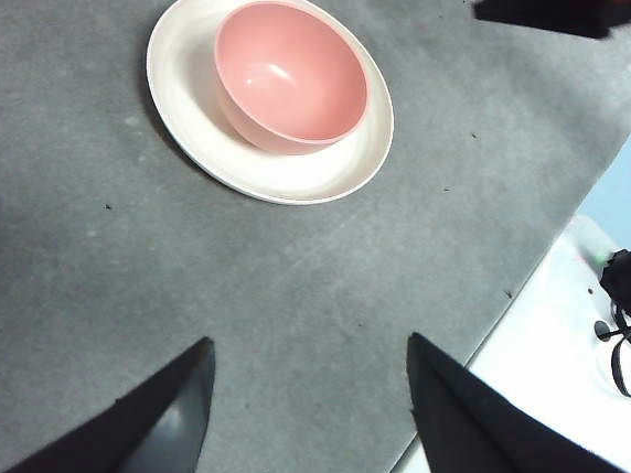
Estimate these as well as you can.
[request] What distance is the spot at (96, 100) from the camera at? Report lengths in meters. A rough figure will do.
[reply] 0.35 meters
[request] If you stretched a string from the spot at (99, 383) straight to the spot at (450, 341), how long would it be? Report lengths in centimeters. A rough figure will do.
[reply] 26 centimeters
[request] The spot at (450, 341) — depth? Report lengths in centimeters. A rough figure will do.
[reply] 40 centimeters
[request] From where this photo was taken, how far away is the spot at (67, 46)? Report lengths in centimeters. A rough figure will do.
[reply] 36 centimeters
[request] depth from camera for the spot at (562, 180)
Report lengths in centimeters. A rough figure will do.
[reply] 53 centimeters
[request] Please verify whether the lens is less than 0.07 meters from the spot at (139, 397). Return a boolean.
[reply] false
